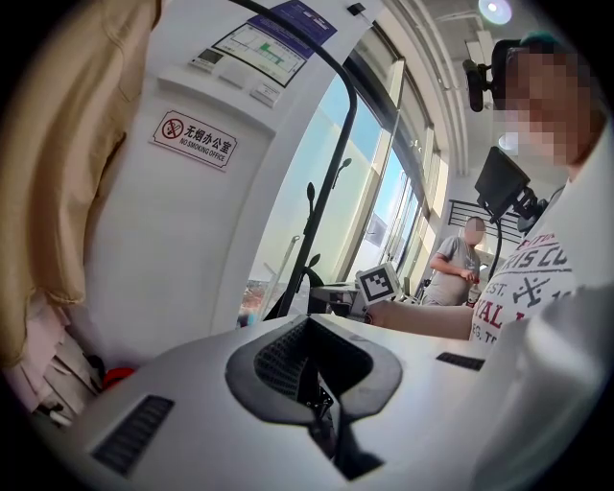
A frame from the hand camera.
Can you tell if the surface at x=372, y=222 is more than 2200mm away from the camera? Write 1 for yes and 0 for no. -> 0
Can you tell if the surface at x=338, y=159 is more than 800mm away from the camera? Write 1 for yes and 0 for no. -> 0
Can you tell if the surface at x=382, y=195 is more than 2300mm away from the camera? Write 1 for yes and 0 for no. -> 0
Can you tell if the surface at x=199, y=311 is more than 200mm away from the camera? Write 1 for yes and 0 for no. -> 1
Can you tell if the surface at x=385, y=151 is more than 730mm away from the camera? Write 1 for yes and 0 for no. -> 1
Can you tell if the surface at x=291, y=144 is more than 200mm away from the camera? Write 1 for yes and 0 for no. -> 1
